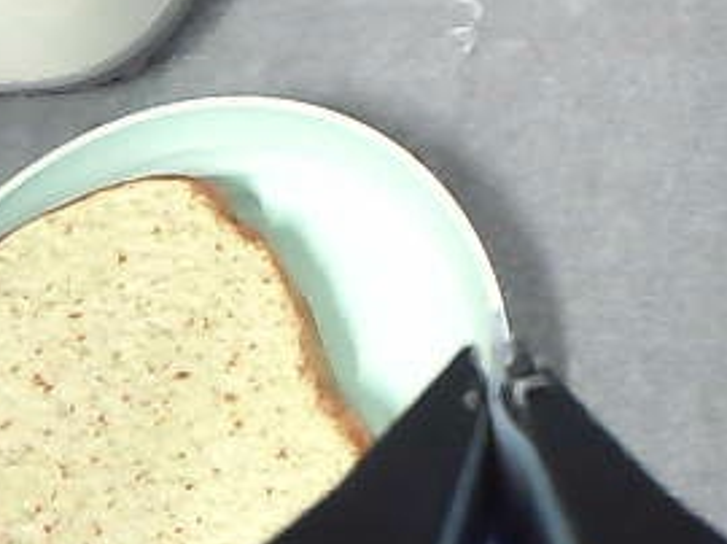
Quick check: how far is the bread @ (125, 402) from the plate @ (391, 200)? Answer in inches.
3.7 in.
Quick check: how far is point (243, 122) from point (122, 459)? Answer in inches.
4.3 in.
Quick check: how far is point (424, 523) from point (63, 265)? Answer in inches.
11.7 in.
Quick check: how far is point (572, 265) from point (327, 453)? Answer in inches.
3.4 in.
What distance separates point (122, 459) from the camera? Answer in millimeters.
346 mm.
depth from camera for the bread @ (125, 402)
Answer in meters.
0.352 m.
